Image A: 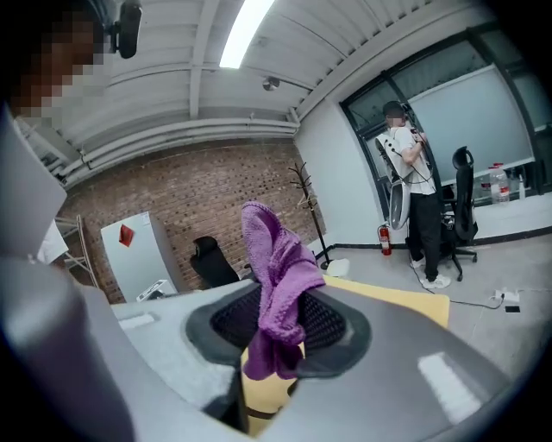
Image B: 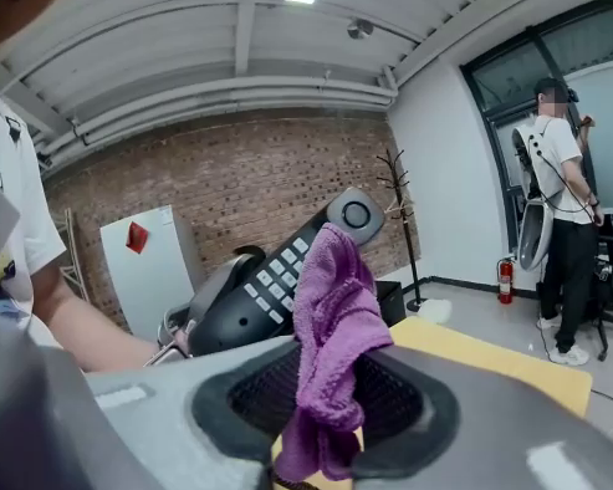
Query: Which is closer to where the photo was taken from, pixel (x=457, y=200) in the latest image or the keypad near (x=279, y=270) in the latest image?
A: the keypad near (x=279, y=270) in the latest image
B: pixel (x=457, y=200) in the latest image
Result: A
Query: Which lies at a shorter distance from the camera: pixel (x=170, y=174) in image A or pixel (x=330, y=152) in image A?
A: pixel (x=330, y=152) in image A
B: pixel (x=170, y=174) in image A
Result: B
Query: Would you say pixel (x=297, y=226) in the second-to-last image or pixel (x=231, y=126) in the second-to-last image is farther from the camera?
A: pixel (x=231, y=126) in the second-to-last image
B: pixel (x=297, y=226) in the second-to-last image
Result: B
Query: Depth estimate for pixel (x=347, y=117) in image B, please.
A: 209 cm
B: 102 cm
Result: A
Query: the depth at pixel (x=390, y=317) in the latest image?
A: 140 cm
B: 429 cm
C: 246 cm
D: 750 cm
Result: A
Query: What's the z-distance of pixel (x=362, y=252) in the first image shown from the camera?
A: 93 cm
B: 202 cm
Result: B
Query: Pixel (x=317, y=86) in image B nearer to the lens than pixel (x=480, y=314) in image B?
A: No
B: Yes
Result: A
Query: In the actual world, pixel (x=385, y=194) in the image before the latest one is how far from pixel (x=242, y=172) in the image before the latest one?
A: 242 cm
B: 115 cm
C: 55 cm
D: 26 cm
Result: A
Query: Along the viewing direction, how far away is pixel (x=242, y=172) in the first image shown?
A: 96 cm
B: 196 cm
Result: B
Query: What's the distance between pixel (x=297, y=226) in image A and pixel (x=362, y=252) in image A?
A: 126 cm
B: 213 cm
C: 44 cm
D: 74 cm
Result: A
